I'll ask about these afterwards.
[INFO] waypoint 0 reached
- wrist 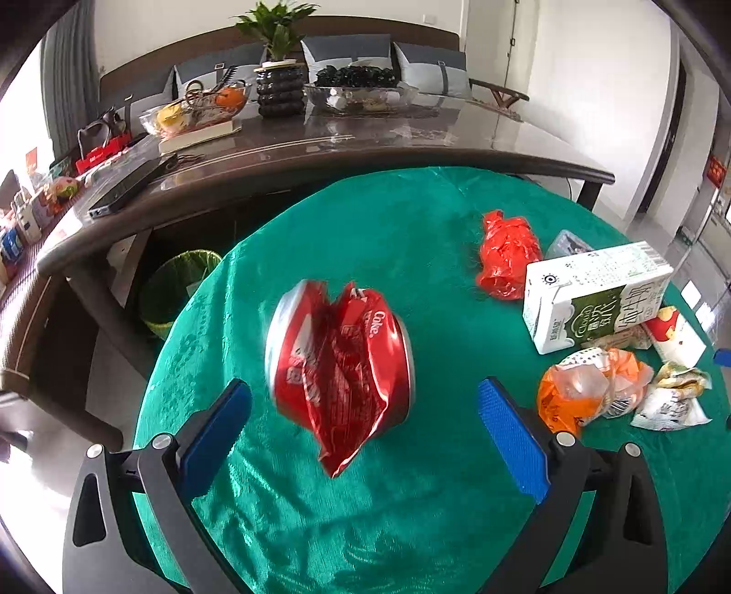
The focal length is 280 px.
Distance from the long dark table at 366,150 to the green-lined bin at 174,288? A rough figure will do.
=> 531mm
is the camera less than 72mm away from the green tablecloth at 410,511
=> no
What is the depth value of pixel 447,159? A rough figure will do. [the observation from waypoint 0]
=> 336mm
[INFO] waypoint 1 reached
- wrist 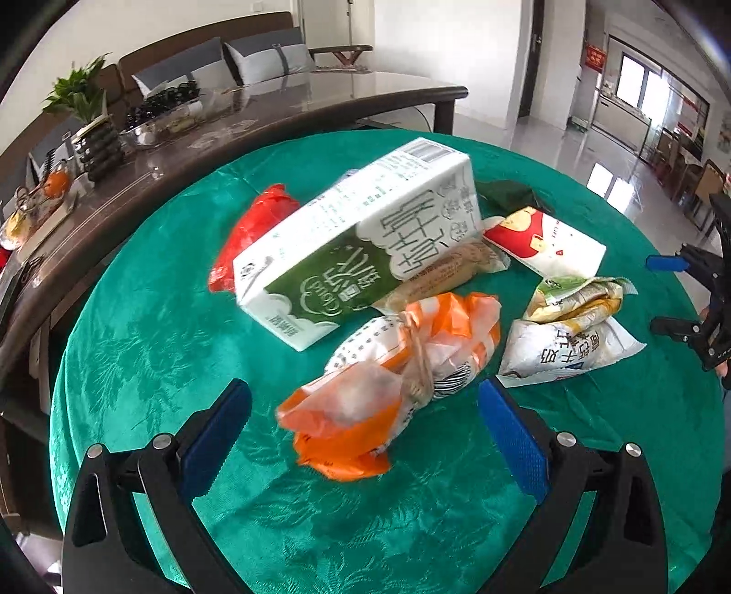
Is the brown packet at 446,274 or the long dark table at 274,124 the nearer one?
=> the brown packet
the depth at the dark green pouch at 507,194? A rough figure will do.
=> 213mm
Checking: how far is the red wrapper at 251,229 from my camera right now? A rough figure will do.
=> 159mm
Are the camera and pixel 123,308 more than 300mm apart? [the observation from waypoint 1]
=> no
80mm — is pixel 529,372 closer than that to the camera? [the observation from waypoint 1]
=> no
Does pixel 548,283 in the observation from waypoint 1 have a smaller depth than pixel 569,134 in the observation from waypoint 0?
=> yes
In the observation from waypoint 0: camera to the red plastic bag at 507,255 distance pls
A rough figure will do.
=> 176mm
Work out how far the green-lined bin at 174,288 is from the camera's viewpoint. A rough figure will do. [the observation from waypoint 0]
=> 548mm
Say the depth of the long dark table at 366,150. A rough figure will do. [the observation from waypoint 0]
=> 307mm
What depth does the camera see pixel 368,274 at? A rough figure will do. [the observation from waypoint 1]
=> 124mm
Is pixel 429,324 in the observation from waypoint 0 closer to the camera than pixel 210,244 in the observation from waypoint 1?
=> yes
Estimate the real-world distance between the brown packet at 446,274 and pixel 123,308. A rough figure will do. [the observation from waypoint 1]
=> 244mm
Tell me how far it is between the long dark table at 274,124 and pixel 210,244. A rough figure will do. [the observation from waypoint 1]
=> 233mm
